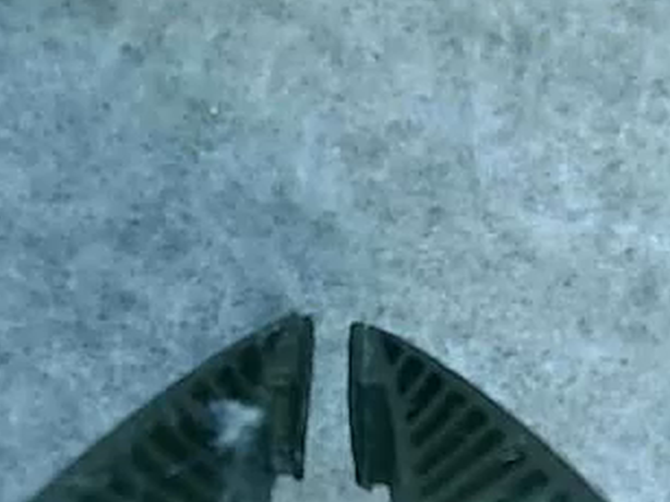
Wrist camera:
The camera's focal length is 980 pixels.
Find the depth of the point at x=16, y=461. Tell me briefly.
That's 13.2 centimeters.
Please report the distance between the lens and the point at x=147, y=247. Tell me briefly.
It's roughly 13.4 centimeters from the lens.
How far from the camera would you say the point at x=31, y=297 is? Tell me briefly.
13.3 centimeters.
What's the distance to the point at x=158, y=372 from the camera position? Tell me briefly.
It's 13.4 centimeters away.
